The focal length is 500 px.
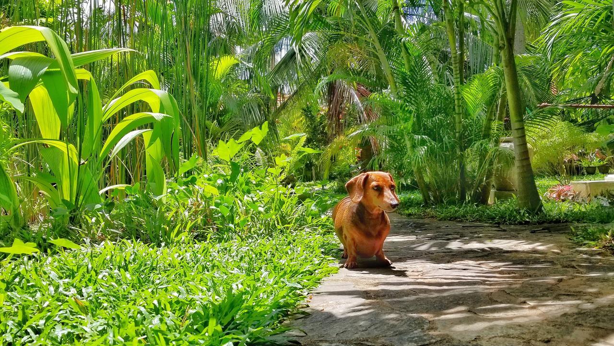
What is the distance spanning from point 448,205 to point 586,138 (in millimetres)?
5397

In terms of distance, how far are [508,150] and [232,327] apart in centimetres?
585

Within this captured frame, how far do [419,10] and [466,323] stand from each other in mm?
10334

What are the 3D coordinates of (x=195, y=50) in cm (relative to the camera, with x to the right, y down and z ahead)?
(-103, -113, 460)

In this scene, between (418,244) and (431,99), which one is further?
(431,99)

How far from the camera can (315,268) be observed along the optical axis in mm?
2873

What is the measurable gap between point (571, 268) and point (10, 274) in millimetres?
3023

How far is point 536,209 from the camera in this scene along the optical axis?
5742 mm

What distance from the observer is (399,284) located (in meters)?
2.66

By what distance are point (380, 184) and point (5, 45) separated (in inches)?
85.5

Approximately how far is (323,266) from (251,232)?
921mm

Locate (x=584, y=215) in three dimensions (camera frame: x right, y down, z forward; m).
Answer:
(2.98, 0.45, 5.34)

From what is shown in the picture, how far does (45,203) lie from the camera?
3.79 meters

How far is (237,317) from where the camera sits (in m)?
1.84

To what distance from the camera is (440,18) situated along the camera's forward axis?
32.8 ft

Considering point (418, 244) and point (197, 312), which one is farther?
point (418, 244)

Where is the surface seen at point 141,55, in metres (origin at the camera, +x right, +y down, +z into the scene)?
(-1.44, -1.02, 4.32)

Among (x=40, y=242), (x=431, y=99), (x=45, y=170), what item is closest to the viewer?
(x=40, y=242)

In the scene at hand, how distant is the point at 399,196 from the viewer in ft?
33.7

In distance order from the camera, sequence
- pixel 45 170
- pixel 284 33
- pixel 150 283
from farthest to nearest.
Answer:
1. pixel 284 33
2. pixel 45 170
3. pixel 150 283

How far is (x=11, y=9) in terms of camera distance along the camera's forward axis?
12.4 ft

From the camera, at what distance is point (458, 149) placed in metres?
7.08
